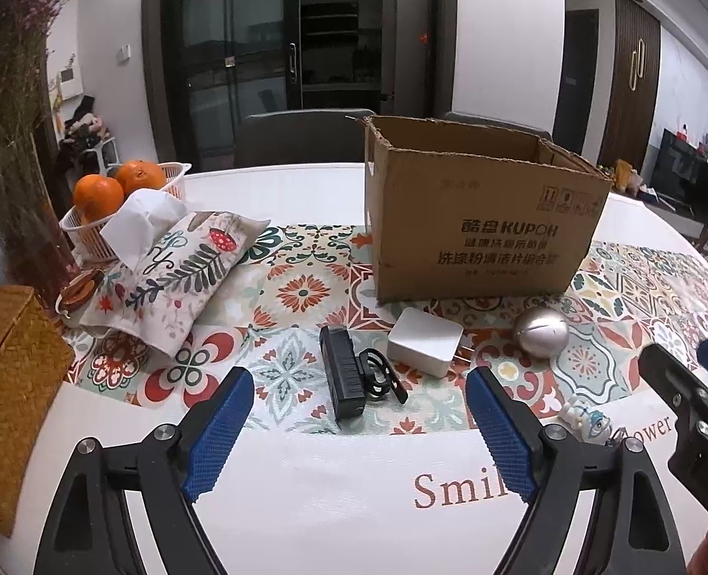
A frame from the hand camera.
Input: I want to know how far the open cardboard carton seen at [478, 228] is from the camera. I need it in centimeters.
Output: about 23.8cm
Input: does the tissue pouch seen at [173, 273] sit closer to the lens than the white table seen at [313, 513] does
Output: no
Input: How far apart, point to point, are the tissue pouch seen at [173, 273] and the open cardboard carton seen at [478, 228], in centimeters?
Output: about 27.1cm
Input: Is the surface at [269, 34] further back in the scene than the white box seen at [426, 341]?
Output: yes
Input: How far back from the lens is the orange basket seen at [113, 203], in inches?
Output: about 12.7in
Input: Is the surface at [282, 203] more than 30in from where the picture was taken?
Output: no
